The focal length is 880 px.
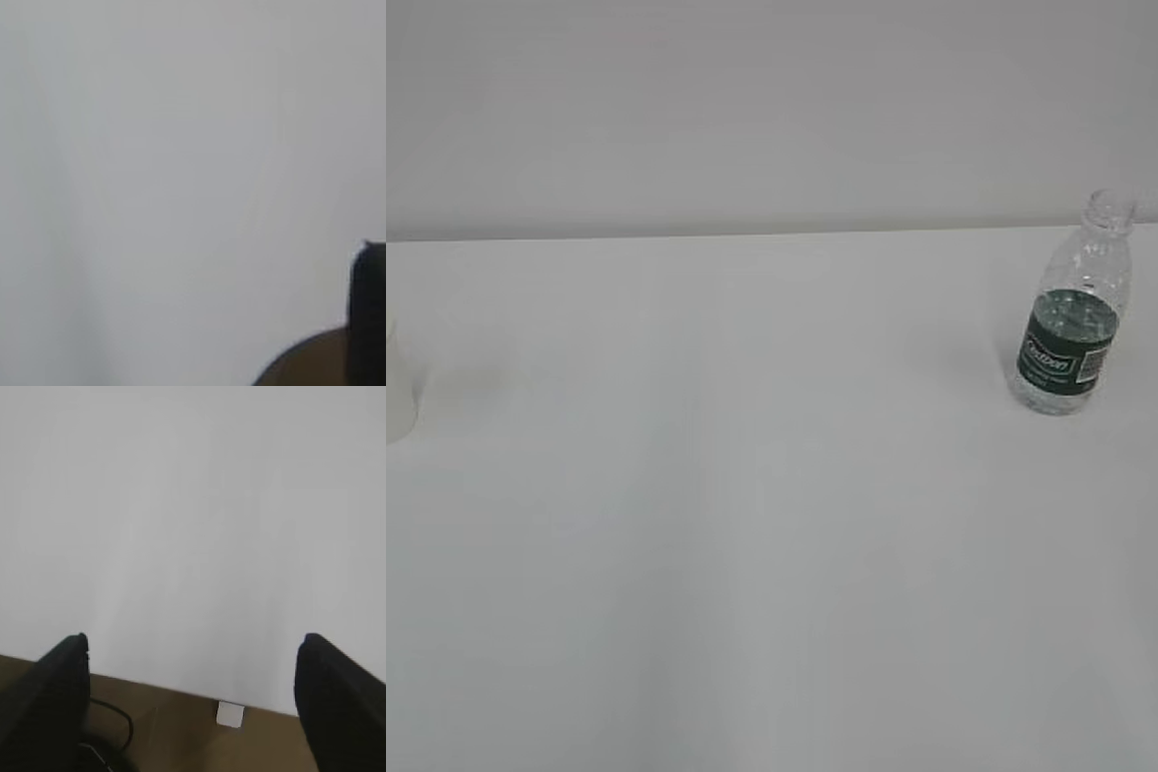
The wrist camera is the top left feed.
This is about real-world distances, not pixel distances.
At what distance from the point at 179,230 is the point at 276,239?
3.7 centimetres

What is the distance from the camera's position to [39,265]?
0.334 m

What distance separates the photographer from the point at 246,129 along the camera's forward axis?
355mm

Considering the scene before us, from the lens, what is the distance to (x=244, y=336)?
0.330 m

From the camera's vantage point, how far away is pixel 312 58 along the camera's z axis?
0.366 meters

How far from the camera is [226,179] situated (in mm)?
348

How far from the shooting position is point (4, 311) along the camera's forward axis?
328mm

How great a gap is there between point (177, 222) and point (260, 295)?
0.040 meters

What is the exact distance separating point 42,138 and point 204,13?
0.087m

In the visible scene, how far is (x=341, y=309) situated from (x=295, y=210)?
0.039 meters

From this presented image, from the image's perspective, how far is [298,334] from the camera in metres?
0.331

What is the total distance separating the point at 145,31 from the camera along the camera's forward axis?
0.366 m

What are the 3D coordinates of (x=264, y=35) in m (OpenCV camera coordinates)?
(0.030, -0.066, 0.368)

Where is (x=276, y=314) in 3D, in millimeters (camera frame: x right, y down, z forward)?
(30, 43, 333)

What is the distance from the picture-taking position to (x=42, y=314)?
1.077 feet

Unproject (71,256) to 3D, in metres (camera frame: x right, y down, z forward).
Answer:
(-0.046, 0.024, 0.335)

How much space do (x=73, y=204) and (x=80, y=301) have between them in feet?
0.122

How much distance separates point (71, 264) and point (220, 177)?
0.066m
